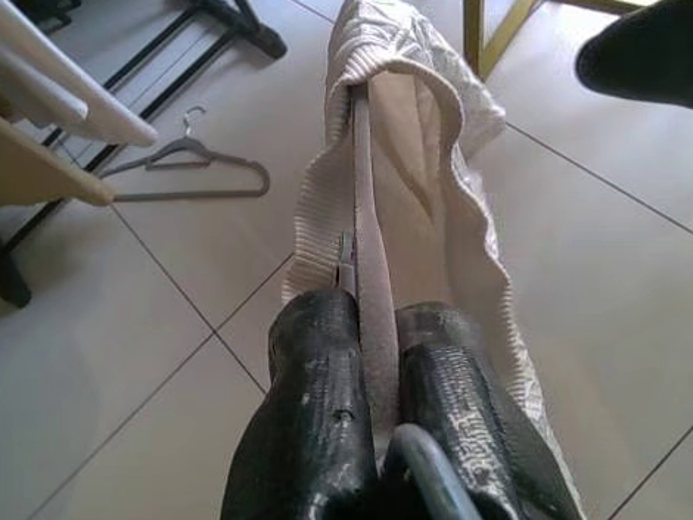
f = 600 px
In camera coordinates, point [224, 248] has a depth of 1.00 m.
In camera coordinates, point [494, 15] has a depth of 1.03 m.
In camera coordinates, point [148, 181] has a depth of 1.11 m.
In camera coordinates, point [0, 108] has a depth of 0.82 m.
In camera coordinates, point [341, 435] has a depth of 0.06 m.
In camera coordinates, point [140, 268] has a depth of 1.04 m.
